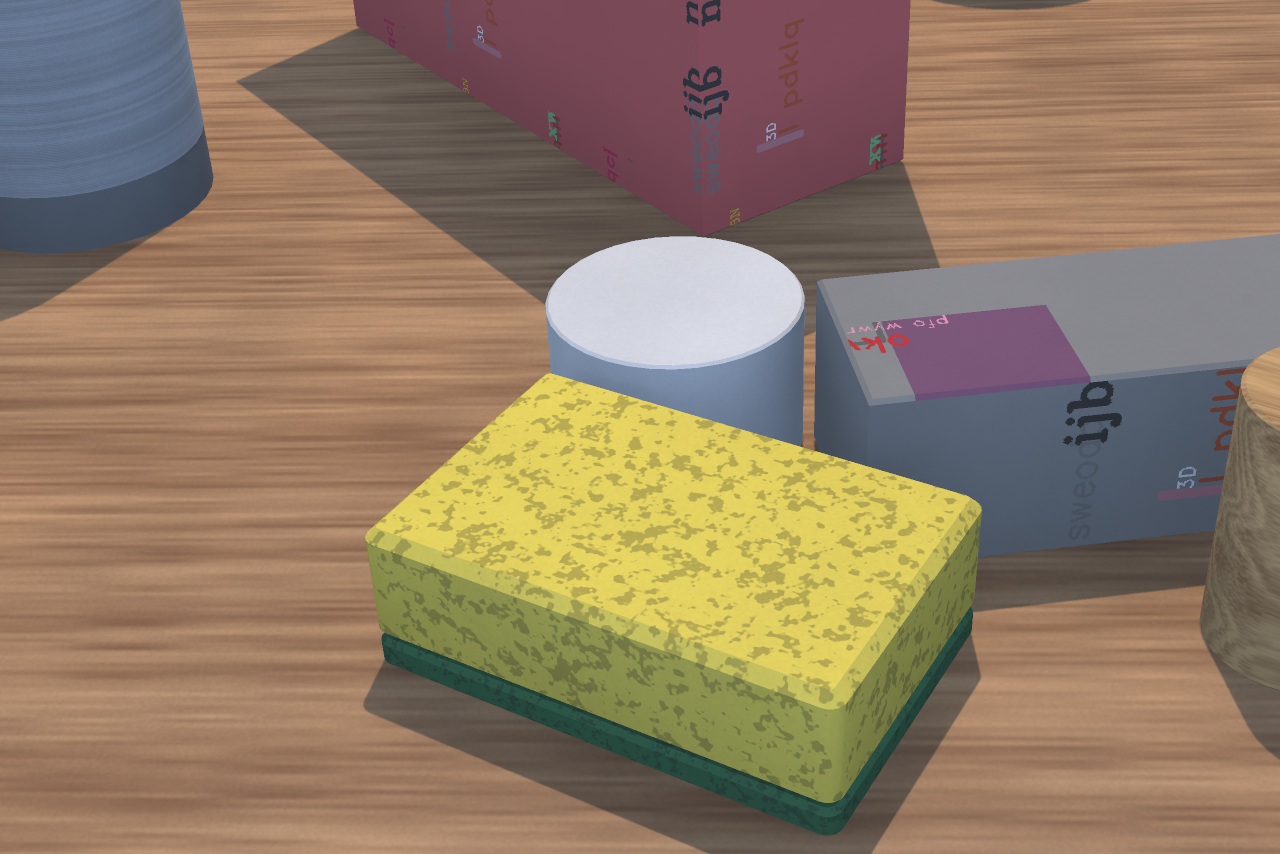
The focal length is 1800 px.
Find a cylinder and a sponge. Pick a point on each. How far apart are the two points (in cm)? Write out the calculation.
Cylinder: pixel (686, 330), depth ≈ 33.6 cm
Sponge: pixel (682, 594), depth ≈ 27.8 cm
Gap in the image plane ≈ 4.4 cm
Depth gap = 33.6 - 27.8 = 5.8 cm
Straight-line distance = sqrt(gap in the image plane^2 + depth gap^2) = sqrt(4.4^2 + 5.8^2) = 7.3 cm
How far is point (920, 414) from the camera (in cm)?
30.8
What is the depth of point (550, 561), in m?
0.286
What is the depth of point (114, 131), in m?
0.428
